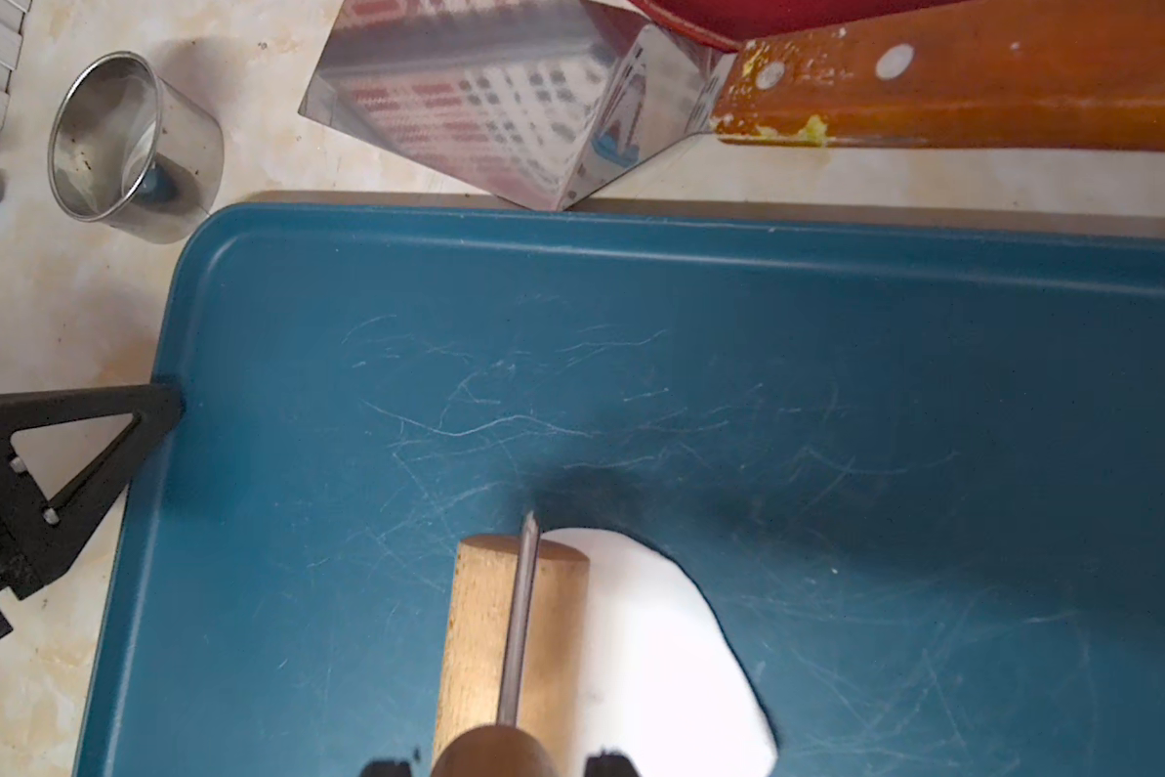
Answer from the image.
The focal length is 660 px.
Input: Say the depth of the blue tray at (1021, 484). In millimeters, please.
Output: It's 161 mm away.
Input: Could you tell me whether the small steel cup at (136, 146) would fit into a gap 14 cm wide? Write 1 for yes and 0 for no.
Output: 1
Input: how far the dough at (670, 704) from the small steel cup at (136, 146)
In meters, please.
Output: I get 0.294 m.
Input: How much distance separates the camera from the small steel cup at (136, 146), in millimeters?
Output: It's about 283 mm away.
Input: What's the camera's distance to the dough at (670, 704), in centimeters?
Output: 18.5 cm from the camera.
